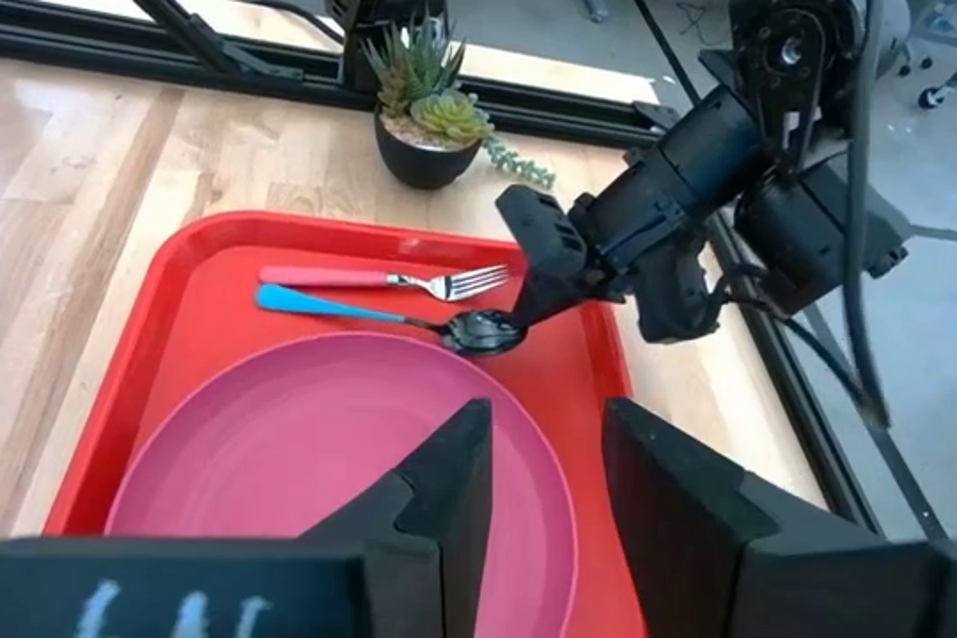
**Question:** Figure out whether the fork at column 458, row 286 lies left or right of the hand.
**Answer:** left

**Question:** The spoon left of the gripper? True or false?
**Answer:** true

**Question:** Figure out the three-component gripper-frame offset to the potted plant. [centimeters]
**Answer:** left 6.4 centimetres, up 4.3 centimetres and forward 42.6 centimetres

**Question:** Find the depth of the spoon. [centimeters]
**Answer:** 42.3 centimetres

